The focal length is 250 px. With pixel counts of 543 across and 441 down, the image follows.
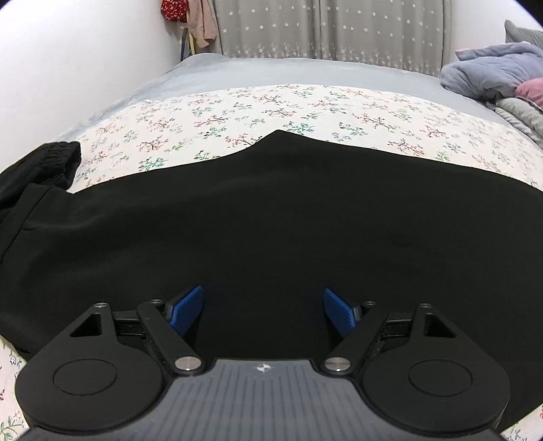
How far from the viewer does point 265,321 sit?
0.13 meters

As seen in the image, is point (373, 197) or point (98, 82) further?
point (98, 82)

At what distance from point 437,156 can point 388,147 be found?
7.1 cm

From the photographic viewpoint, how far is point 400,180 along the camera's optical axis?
0.654ft

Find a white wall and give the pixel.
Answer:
(68, 58)

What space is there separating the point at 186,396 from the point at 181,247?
5.03 inches

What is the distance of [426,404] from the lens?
0.04 meters

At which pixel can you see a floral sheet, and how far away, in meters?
(271, 105), 0.402 meters

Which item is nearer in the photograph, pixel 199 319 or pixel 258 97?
pixel 199 319

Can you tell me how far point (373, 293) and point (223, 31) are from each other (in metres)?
2.45

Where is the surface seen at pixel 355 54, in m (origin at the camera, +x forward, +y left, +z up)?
(1.640, -0.759, 1.510)

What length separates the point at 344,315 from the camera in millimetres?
97

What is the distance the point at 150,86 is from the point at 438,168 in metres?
0.95

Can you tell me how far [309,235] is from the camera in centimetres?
16.4

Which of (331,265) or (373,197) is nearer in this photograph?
(331,265)

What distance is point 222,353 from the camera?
11.1 cm

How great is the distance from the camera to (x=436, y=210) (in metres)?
0.17

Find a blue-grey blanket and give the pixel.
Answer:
(492,71)

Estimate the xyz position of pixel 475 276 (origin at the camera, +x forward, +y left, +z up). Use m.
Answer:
(0.126, -0.146, -0.032)

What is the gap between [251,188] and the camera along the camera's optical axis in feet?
0.65
